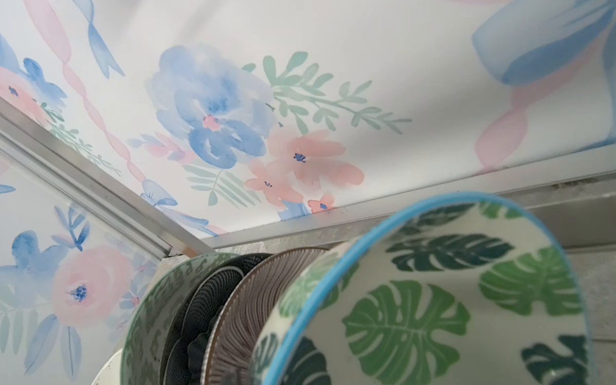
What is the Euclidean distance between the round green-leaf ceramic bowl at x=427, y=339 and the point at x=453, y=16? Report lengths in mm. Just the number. 179
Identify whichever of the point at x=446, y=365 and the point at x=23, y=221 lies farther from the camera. point at x=23, y=221
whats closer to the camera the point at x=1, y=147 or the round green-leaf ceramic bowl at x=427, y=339 round green-leaf ceramic bowl at x=427, y=339
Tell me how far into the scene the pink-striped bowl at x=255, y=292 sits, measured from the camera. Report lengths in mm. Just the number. 148
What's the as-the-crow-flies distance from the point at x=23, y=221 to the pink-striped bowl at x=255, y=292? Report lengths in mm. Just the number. 598
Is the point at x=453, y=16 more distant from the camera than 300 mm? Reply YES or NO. NO
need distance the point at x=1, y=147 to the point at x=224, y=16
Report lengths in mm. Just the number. 512
